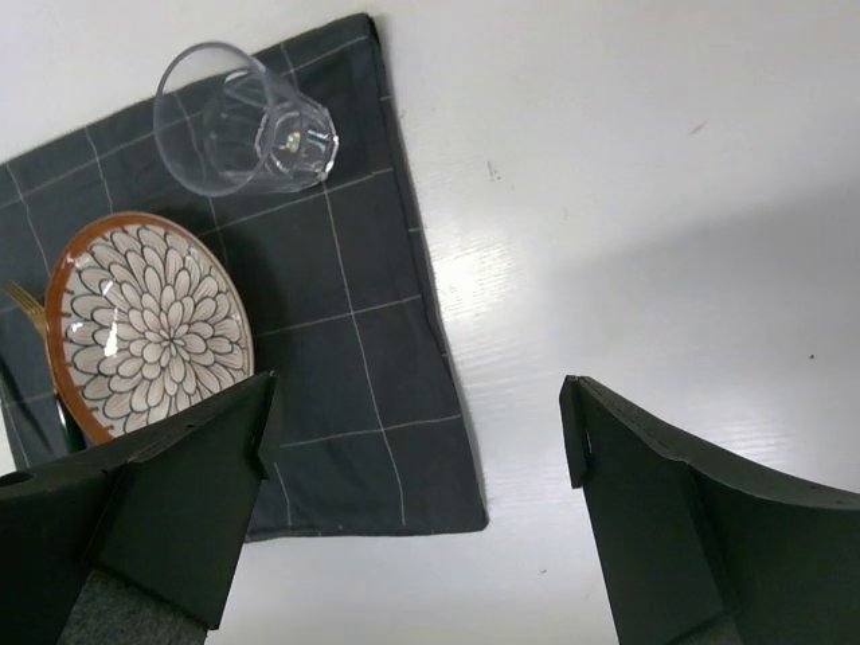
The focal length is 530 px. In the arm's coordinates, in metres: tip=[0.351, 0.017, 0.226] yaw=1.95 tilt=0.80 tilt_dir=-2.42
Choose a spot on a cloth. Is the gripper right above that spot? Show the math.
Cloth: pixel (327, 265)
Spot straight below the gripper: (539, 308)
Gap right in the image ≈ -0.152 m
Gap up in the image ≈ 0.026 m
Image right, in the arm's axes = (cos(yaw), sin(yaw)) = (cos(1.95), sin(1.95)) = (-0.370, 0.929)
Image up, in the arm's axes = (-sin(yaw), cos(yaw)) = (-0.929, -0.370)
Move = gap right · image right + gap up · image up = -0.152 · (-0.370, 0.929) + 0.026 · (-0.929, -0.370) = (0.032, -0.151) m
Target = tip + move = (0.351, 0.017) + (0.032, -0.151) = (0.383, -0.134) m
Distance to move = √(0.032² + (-0.151)²) = 0.154 m
Lined up (within 0.02 m)? 0.154 ≥ 0.02, so no
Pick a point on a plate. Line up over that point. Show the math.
Plate: pixel (148, 336)
Spot straight below the gripper: (539, 308)
Gap right in the image ≈ -0.321 m
Gap up in the image ≈ -0.033 m
Image right, in the arm's axes = (cos(yaw), sin(yaw)) = (cos(1.95), sin(1.95)) = (-0.370, 0.929)
Image up, in the arm's axes = (-sin(yaw), cos(yaw)) = (-0.929, -0.370)
Move = gap right · image right + gap up · image up = -0.321 · (-0.370, 0.929) + (-0.033) · (-0.929, -0.370) = (0.149, -0.286) m
Target = tip + move = (0.351, 0.017) + (0.149, -0.286) = (0.500, -0.269) m
Distance to move = √(0.149² + (-0.286)²) = 0.322 m
Lined up before the move (within 0.02 m)? 0.322 ≥ 0.02, so no
